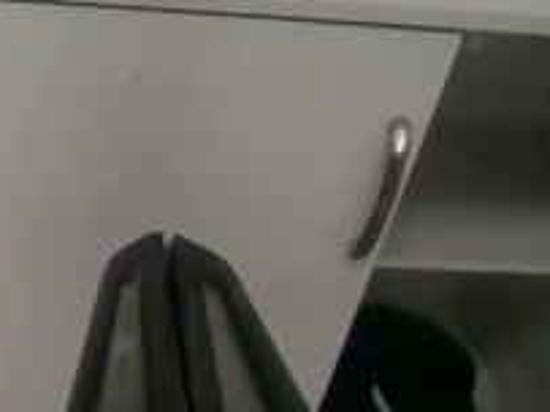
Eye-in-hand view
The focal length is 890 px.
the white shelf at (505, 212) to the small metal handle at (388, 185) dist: 9 inches
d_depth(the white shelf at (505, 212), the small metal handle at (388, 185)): 8 inches
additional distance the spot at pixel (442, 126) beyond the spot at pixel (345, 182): 11 inches
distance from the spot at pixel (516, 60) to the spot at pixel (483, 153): 3 inches
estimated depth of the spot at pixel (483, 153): 28 inches
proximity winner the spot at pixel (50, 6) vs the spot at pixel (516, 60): the spot at pixel (50, 6)
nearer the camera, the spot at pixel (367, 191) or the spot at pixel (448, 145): the spot at pixel (367, 191)
